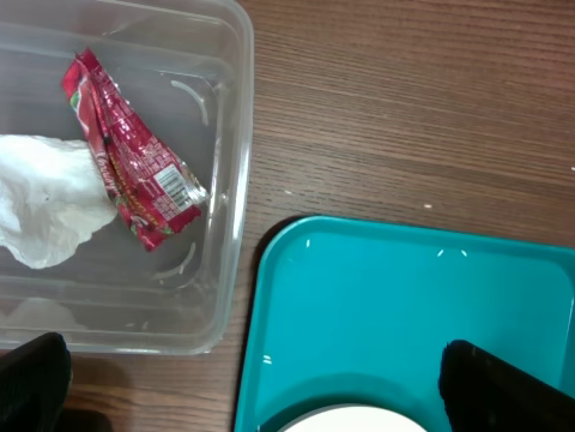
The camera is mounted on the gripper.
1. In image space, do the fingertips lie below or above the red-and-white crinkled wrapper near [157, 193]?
below
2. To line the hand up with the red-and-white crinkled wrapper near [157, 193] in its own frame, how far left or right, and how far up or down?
71mm to the left; 36mm down
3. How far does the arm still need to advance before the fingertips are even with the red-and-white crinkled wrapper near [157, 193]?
187mm
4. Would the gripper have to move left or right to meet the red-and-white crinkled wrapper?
left
